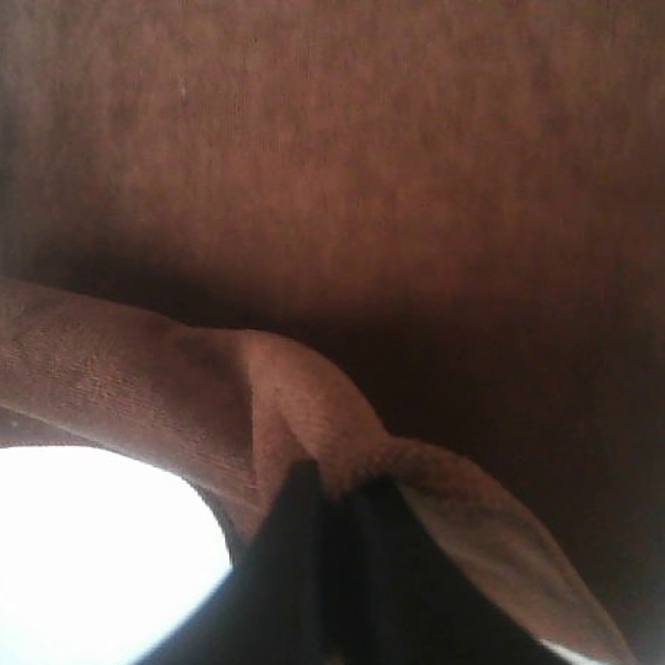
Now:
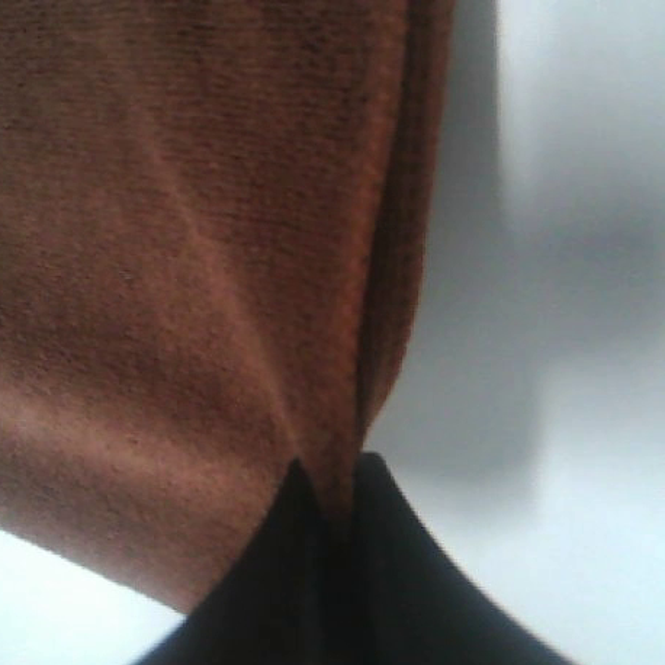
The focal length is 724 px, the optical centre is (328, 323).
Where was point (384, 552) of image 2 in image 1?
on the gripper
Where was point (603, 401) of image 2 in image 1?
out of view
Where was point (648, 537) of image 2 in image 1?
out of view
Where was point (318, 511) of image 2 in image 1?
on the gripper
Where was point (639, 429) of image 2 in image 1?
out of view
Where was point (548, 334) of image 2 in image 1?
out of view
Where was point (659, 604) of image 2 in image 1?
out of view
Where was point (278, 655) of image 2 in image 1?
on the gripper
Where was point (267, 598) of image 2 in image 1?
on the gripper
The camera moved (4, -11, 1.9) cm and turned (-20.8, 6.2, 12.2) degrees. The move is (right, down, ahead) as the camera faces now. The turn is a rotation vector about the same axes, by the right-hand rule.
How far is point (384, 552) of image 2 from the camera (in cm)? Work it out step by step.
Match in image 1: it moves with the camera, so can't triangulate
Depth ≈ 8.7 cm
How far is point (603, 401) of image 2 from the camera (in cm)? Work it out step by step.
Match in image 1: out of view, so can't triangulate
Depth ≈ 13.1 cm
